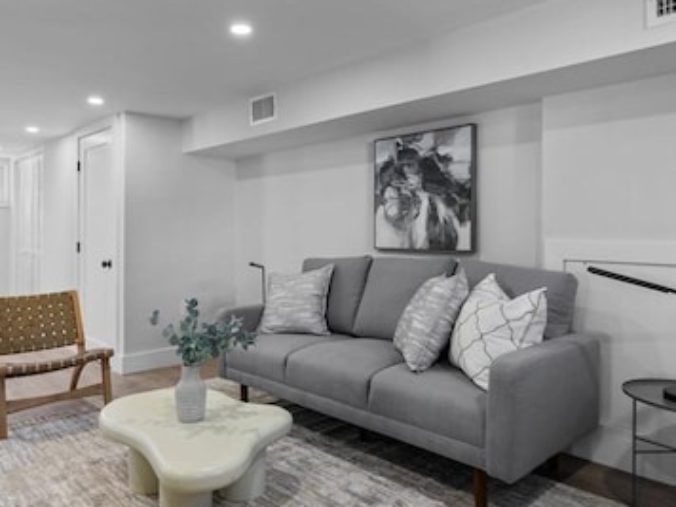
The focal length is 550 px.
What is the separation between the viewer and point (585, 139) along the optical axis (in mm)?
2892

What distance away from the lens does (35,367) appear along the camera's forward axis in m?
3.13

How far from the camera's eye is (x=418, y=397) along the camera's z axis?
243 cm

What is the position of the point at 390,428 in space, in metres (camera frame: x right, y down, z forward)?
(0.23, 0.79, 2.54)

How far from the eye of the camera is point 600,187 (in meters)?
2.84

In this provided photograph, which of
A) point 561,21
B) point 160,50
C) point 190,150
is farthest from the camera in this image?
point 190,150

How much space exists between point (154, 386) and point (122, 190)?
5.31 ft

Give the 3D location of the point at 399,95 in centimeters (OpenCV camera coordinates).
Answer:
(34, -90, 314)

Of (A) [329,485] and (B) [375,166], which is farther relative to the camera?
(B) [375,166]

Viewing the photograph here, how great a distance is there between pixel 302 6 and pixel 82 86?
2.04 metres

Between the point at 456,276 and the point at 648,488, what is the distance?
127 centimetres

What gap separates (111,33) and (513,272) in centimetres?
242

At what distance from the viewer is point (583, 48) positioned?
95.4 inches

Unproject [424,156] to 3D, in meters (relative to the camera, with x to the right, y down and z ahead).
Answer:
(0.55, -0.64, 3.63)

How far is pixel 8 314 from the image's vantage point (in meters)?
3.38

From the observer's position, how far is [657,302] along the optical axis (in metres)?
2.69

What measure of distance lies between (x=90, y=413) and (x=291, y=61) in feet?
8.41

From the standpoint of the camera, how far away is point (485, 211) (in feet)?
11.2

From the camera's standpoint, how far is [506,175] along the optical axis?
331 centimetres

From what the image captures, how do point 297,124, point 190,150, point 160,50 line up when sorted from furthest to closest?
point 190,150 > point 297,124 > point 160,50

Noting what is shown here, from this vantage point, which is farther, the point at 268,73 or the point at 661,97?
the point at 268,73

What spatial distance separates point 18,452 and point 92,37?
2.23m

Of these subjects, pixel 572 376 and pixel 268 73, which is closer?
pixel 572 376
